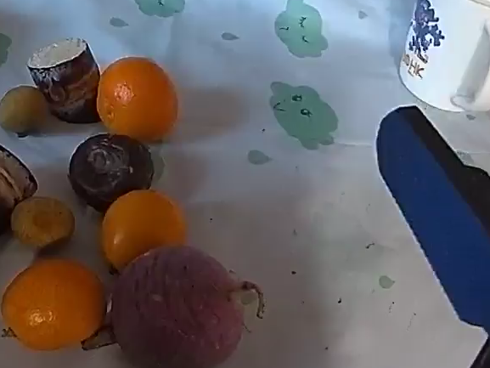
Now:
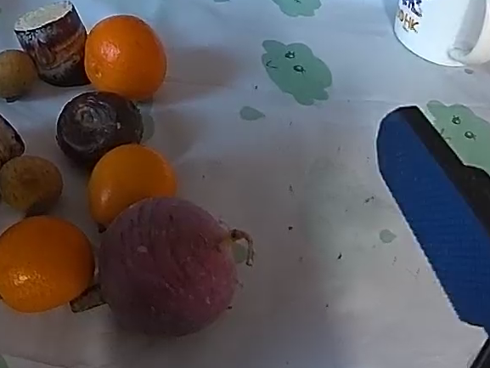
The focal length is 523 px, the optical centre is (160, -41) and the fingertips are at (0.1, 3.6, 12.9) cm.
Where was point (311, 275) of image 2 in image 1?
[312, 320]
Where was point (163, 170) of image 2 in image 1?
[173, 215]
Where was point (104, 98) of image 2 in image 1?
[118, 141]
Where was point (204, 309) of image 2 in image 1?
[213, 353]
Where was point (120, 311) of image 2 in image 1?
[131, 351]
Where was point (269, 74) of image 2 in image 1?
[276, 117]
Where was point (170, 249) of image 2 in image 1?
[183, 298]
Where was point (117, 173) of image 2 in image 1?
[130, 218]
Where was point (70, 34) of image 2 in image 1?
[83, 73]
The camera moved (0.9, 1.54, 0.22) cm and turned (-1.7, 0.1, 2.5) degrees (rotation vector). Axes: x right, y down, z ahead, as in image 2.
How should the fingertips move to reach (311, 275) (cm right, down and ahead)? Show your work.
In image 1: (312, 320)
Lens distortion: too large to triangulate
Estimated depth ≈ 18.0 cm
Right of the camera ≈ 6.2 cm
Down from the camera ≈ 13.0 cm
From the fingertips = (right, down, depth) − fingertips = (6.2, 13.0, 18.0) − (0.1, 3.6, 12.9) = (6.1, 9.4, 5.1) cm
Would the fingertips close on that exact spot? no
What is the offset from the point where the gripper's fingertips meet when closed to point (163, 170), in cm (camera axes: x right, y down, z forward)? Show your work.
In image 1: (173, 215)
Lens distortion: too large to triangulate
Estimated depth ≈ 20.1 cm
Right of the camera ≈ 0.1 cm
Down from the camera ≈ 8.6 cm
From the fingertips = (right, down, depth) − fingertips = (0.1, 8.6, 20.1) − (0.1, 3.6, 12.9) = (0.0, 5.0, 7.2) cm
Would the fingertips close on that exact spot? no
